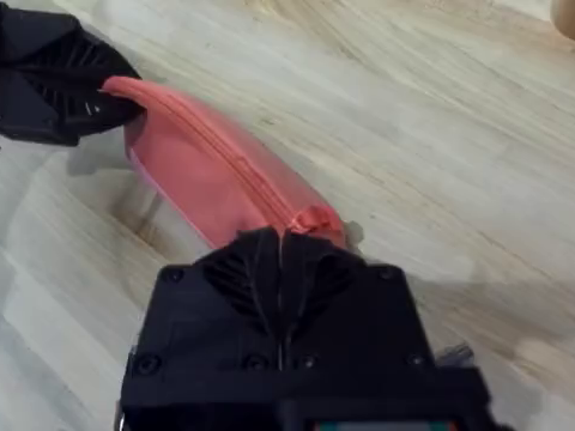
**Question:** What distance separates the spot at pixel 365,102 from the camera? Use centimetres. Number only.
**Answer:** 35.6

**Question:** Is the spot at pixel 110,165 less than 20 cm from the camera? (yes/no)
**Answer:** no

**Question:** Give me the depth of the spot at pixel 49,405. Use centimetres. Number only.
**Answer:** 37.2

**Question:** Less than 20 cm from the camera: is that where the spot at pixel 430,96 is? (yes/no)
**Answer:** no

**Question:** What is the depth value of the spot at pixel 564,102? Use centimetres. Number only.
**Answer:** 31.8

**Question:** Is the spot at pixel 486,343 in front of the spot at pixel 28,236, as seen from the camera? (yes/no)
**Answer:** yes

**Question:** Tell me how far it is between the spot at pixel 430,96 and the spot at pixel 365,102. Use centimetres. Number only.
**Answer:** 5.0

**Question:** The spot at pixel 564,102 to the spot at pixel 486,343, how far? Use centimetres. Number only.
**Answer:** 18.1

